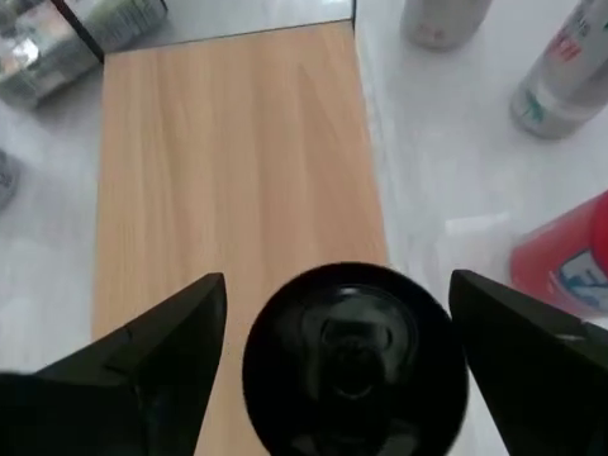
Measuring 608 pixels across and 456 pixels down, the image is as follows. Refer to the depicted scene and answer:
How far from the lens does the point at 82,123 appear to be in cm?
35.9

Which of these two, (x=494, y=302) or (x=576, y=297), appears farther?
(x=576, y=297)

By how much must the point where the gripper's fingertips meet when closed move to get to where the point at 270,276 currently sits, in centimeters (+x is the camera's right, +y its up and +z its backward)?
(-3.1, -1.3, -15.5)

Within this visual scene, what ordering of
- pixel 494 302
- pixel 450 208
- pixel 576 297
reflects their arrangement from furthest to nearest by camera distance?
pixel 450 208
pixel 576 297
pixel 494 302

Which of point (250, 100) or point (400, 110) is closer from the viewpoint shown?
point (250, 100)

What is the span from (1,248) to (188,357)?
0.342 m

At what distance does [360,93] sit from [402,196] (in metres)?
0.085

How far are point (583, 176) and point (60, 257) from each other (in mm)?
414

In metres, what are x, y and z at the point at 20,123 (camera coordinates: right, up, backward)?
(-0.253, 0.094, -0.364)

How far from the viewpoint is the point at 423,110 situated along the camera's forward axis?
1.111 ft

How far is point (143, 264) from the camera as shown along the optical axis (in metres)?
0.272

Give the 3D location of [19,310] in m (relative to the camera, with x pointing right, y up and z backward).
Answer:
(-0.222, -0.065, -0.318)

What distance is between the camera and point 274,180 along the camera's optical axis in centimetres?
28.1

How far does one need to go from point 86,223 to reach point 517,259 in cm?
33.0

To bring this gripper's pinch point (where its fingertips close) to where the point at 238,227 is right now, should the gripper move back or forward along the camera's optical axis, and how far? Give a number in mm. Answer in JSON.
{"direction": "forward", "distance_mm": 165}

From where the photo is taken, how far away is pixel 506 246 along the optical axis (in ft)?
0.998

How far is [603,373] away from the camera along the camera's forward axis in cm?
6.3

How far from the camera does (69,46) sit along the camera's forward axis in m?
0.330

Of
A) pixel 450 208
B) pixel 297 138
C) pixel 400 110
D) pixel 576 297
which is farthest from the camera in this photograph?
pixel 400 110

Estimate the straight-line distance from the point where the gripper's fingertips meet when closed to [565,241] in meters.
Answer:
0.175

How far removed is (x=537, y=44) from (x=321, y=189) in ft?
0.780

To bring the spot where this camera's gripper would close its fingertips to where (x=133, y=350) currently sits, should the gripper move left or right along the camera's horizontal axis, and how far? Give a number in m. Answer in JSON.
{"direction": "left", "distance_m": 0.037}

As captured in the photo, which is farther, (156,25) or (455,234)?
(156,25)

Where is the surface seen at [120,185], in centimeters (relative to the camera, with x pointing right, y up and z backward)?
(-12.9, 3.0, -28.9)

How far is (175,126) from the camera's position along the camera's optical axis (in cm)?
29.8

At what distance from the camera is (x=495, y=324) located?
8.9cm

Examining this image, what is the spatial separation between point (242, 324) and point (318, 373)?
0.169 m
